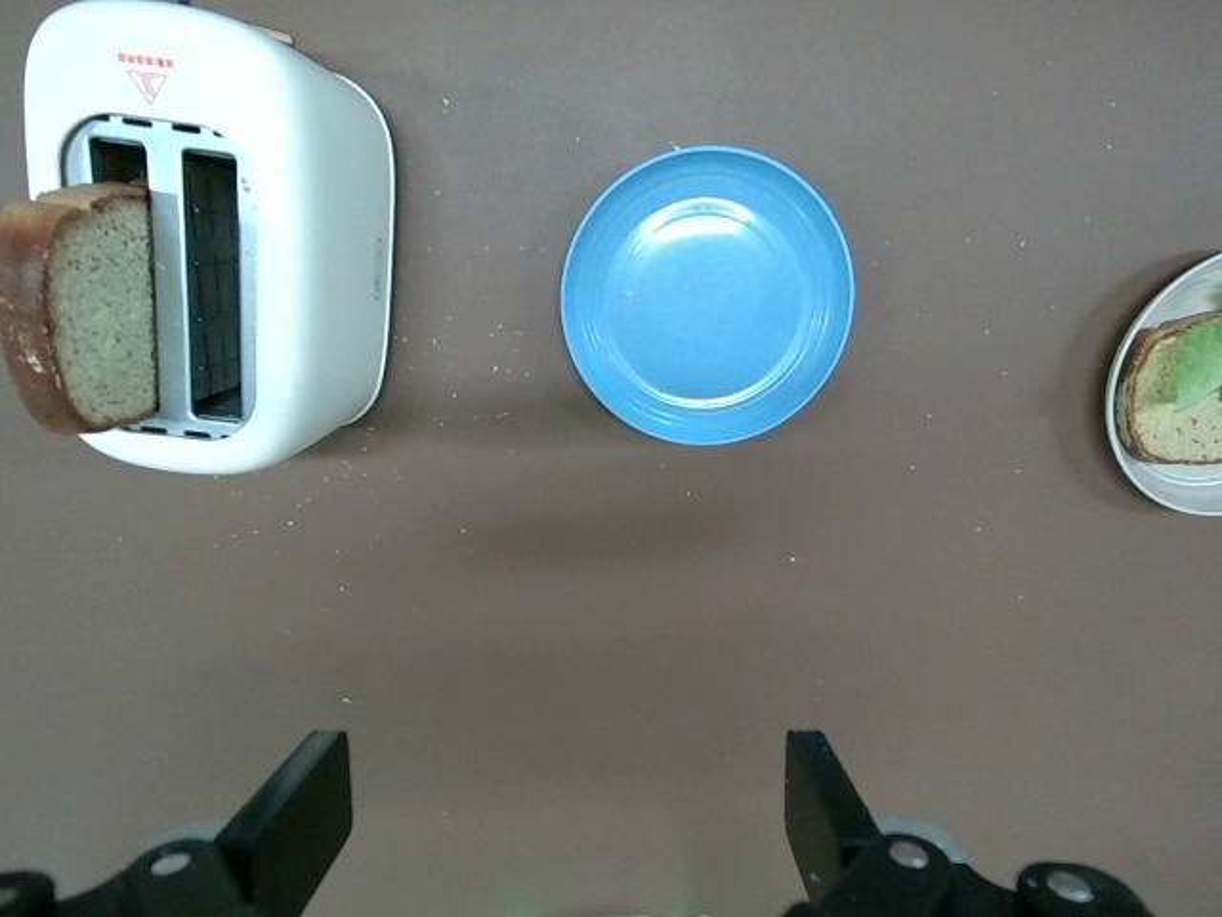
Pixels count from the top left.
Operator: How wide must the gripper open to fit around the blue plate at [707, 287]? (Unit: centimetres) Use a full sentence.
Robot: The physical width of the blue plate at [707, 287] comes out to 19.6 cm.
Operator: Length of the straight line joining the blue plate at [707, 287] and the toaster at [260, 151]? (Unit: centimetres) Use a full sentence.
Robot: From the blue plate at [707, 287] to the toaster at [260, 151] it is 28.6 cm.
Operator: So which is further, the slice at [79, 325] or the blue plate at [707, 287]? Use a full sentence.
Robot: In terms of distance to the camera, between the slice at [79, 325] and the blue plate at [707, 287] the larger belongs to the blue plate.
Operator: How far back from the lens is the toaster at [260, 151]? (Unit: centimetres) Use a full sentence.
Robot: The distance between the lens and the toaster at [260, 151] is 34.2 cm.
